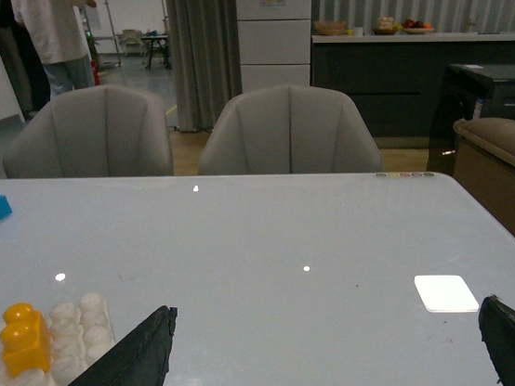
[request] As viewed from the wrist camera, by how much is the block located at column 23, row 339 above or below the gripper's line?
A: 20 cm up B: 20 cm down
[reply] B
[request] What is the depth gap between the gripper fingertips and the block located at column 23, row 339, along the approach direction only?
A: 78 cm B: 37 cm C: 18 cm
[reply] C
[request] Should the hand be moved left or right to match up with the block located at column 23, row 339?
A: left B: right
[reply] A
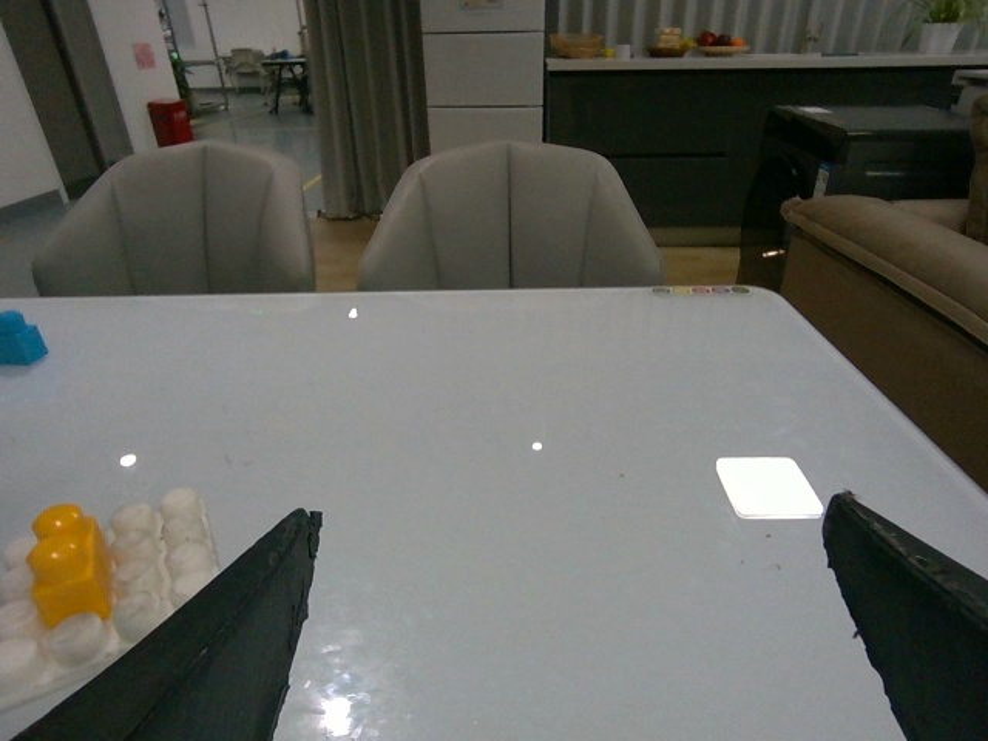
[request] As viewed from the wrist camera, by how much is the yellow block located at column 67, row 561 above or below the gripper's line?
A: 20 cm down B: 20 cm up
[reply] A
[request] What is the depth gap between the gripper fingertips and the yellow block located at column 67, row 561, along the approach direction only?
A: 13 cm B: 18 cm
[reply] B
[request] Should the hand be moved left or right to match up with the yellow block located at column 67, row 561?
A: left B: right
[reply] A
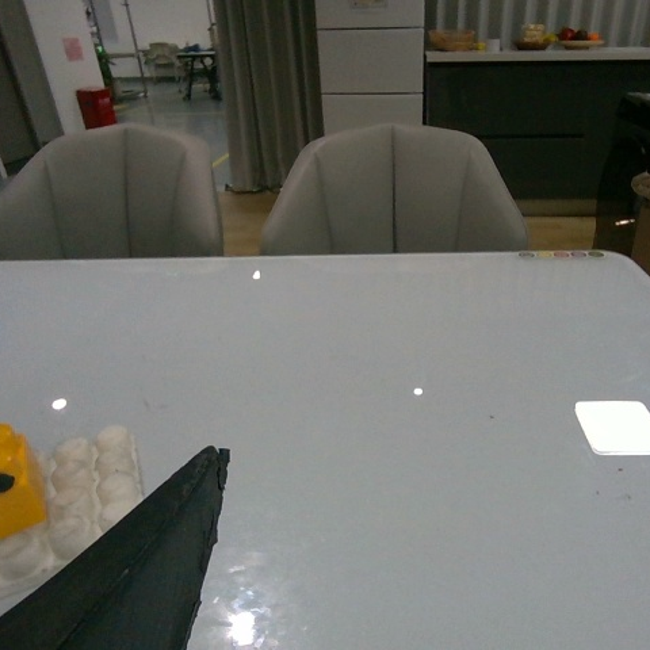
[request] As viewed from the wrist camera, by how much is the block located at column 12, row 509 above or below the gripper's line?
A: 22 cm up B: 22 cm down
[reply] B
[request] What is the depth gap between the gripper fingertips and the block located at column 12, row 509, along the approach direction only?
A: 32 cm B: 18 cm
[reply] B
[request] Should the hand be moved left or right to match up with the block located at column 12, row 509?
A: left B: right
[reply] A
